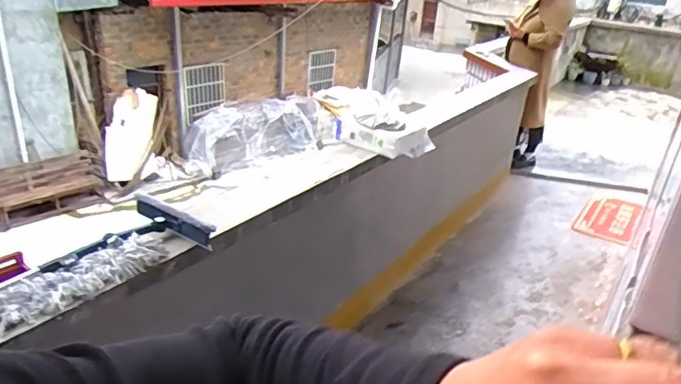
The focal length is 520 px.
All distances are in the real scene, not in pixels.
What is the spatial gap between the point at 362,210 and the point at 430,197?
45.6 centimetres

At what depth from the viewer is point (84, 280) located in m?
1.105

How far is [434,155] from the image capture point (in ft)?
7.293

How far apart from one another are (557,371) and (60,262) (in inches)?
44.74

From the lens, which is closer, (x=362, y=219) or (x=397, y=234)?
(x=362, y=219)

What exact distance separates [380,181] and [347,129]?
242 millimetres

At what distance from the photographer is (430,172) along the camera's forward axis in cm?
226.7

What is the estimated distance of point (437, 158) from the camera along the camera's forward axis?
7.411 ft

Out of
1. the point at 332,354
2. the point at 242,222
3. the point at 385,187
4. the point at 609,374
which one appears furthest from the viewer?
the point at 385,187

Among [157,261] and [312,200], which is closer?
[157,261]

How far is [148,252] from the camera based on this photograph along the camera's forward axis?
1218 millimetres

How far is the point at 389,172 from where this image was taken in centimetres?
206.1

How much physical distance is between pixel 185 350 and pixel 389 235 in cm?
221.4

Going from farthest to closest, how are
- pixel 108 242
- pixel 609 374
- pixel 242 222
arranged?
1. pixel 242 222
2. pixel 108 242
3. pixel 609 374

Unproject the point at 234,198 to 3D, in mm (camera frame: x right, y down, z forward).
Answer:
(-311, 19, 1540)

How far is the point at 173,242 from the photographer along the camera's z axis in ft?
4.283

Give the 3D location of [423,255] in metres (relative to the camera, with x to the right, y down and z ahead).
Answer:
(0.439, 0.333, 2.761)

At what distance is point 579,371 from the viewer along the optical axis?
0.614ft

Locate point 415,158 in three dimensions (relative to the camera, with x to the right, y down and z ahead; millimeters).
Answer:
(299, -134, 2086)

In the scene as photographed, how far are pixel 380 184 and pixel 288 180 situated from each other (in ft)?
1.681

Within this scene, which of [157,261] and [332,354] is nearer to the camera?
[332,354]

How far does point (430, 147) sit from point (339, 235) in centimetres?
53.8

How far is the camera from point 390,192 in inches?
86.49
